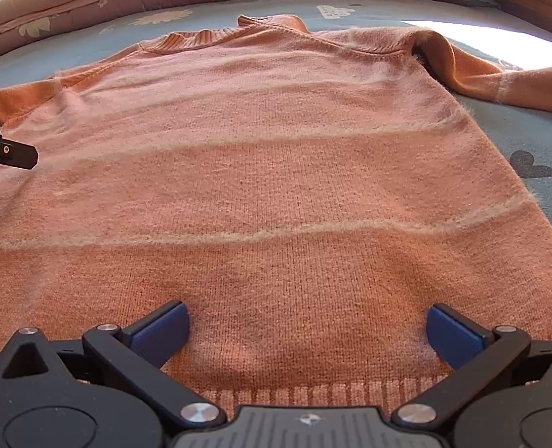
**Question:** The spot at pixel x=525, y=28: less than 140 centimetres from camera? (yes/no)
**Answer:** Yes

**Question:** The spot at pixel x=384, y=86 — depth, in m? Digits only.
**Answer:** 0.294

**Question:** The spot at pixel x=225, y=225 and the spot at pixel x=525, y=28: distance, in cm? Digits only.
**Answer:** 80.4

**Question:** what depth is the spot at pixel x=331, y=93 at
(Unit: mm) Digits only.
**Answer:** 288

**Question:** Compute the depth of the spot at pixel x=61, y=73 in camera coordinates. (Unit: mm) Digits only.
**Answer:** 438

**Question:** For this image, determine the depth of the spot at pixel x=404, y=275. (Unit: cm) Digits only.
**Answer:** 15.4

